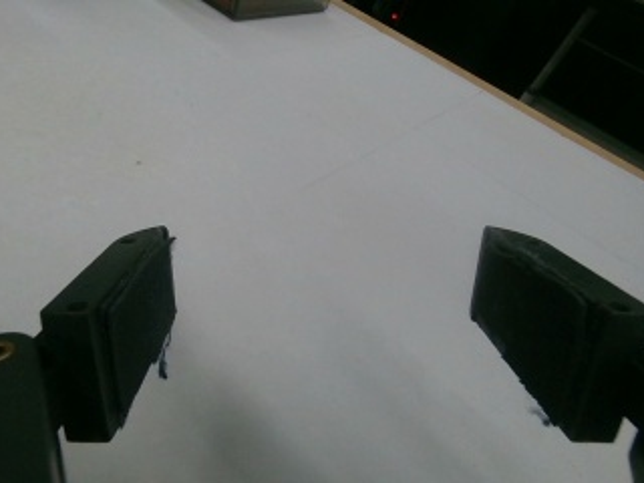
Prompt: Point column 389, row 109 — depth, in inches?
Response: 12.4

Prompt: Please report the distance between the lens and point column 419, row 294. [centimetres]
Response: 19.0

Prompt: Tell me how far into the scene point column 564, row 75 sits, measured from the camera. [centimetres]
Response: 139.7

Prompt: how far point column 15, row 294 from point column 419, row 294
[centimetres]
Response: 14.9

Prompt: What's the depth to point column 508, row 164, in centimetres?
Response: 31.5

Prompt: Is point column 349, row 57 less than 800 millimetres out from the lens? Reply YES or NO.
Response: YES

